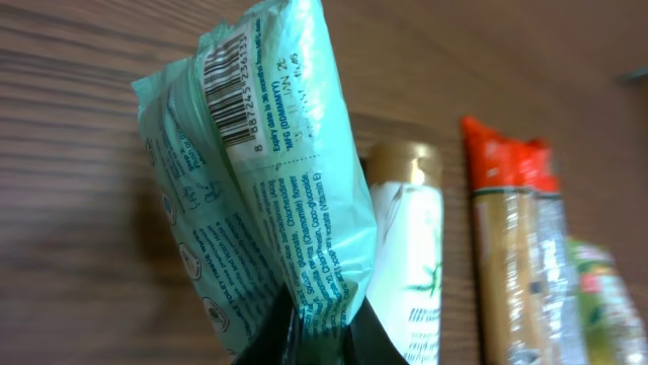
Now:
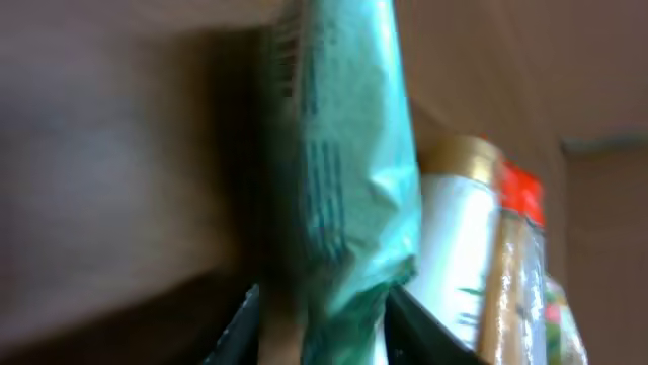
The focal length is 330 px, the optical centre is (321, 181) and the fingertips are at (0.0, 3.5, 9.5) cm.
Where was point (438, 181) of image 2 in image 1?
[380, 192]
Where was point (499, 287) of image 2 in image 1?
[504, 271]
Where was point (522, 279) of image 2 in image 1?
[534, 254]
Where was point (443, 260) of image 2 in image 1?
[386, 265]
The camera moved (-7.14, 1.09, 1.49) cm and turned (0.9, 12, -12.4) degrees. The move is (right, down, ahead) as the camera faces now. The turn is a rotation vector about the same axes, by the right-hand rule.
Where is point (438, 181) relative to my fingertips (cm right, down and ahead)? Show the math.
Match in image 1: (380, 192)
Lens distortion: small
With the camera's turn undone = (380, 192) rotated by (-0.9, -12, 12.4) degrees = (307, 202)
Shift in x = 307 - 438 = -131 px
Pixels from centre = 307 - 321 = -14 px
Depth = (focal length * move right - pixels from centre * move ahead) / shift = (330 * (-7.14) - (-14) * 1.49) / (-131) = (-2356.2 - (-20.86)) / (-131) = -2335.34 / (-131) = 17.8 cm
Right of the camera = (x - centre x) * depth / focal length = (438 - 321) * 17.8 / 330 = 6.3 cm
Down from the camera = (y - centre y) * depth / focal length = (181 - 181) * 17.8 / 330 = 0.0 cm
From the fingertips = (right, down, depth) - fingertips = (6.3, 0.0, 17.8) - (0.0, 3.5, 9.5) = (6.3, -3.5, 8.3) cm
Between the fingers? no
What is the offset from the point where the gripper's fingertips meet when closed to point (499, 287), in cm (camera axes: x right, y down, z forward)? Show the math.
Match in image 1: (504, 271)
Lens distortion: small
With the camera's turn undone = (504, 271) rotated by (-0.9, -12, 12.4) degrees = (402, 297)
Shift in x = 402 - 499 = -97 px
Pixels from centre = 402 - 321 = 81 px
Depth = (focal length * move right - pixels from centre * move ahead) / shift = (330 * (-7.14) - 81 * 1.49) / (-97) = (-2356.2 - 120.69) / (-97) = -2476.89 / (-97) = 25.5 cm
Right of the camera ~ 13.9 cm
Down from the camera ~ 8.3 cm
From the fingertips = (right, down, depth) - fingertips = (13.9, 8.3, 25.5) - (0.0, 3.5, 9.5) = (13.9, 4.8, 16.0) cm
Between the fingers? no
